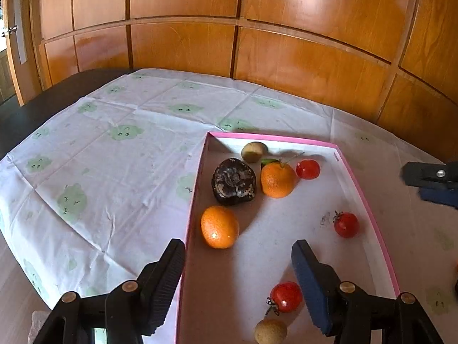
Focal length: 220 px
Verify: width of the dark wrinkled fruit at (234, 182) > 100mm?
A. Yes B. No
B.
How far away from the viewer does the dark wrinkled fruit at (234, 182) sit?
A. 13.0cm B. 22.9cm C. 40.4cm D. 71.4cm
B.
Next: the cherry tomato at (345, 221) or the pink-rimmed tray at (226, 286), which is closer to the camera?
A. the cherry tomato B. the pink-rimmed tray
B.
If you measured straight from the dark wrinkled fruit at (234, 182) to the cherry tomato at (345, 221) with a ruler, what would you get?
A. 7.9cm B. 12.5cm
B.
